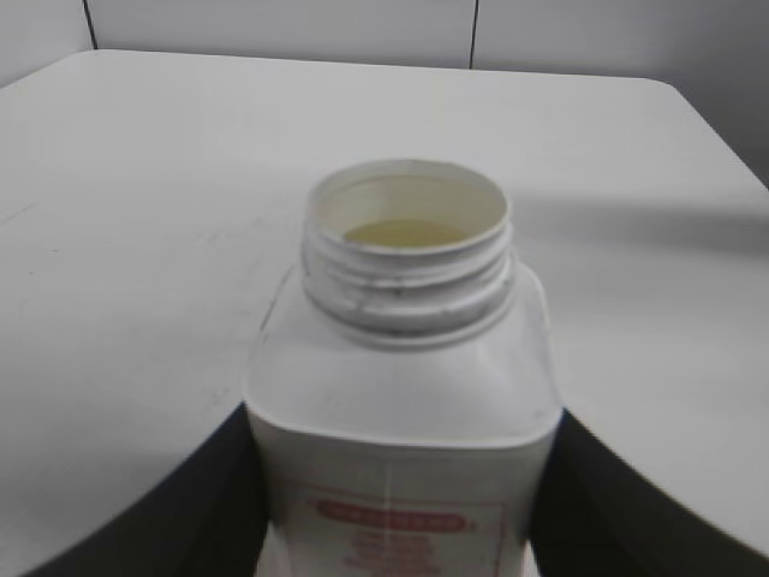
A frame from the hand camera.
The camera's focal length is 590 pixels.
**Question:** Where is the bottle vertically relative to where my hand is pointing, in the wrist camera image in mm? Answer in a sentence.
**Answer:** I'd say 21 mm up.

